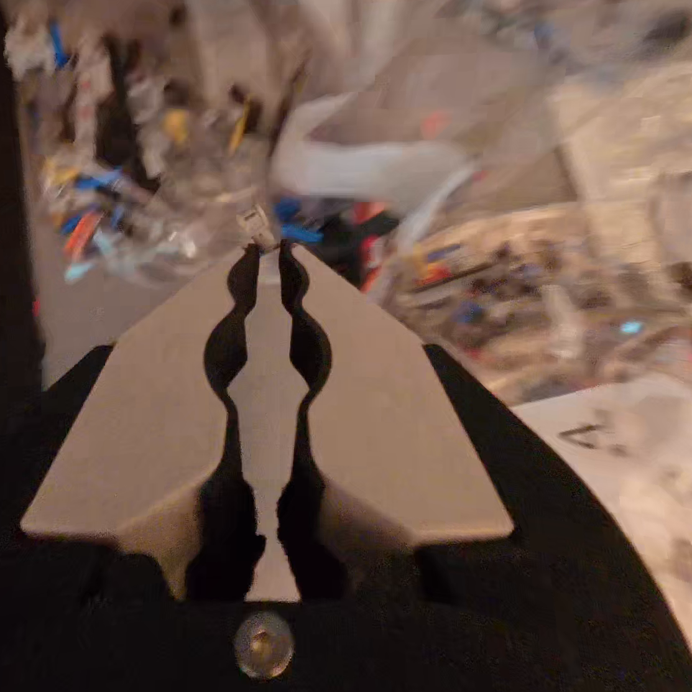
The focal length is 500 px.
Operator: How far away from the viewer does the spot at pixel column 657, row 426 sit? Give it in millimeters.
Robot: 268 mm.
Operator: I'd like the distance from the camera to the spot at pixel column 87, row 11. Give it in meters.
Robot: 0.26 m.
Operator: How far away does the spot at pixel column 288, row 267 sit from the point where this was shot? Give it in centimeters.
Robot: 12 cm.
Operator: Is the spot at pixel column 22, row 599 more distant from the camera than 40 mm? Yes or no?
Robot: Yes.
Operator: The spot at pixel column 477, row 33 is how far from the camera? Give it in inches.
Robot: 13 in.
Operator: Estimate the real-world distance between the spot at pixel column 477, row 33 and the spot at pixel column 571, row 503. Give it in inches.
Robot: 14 in.
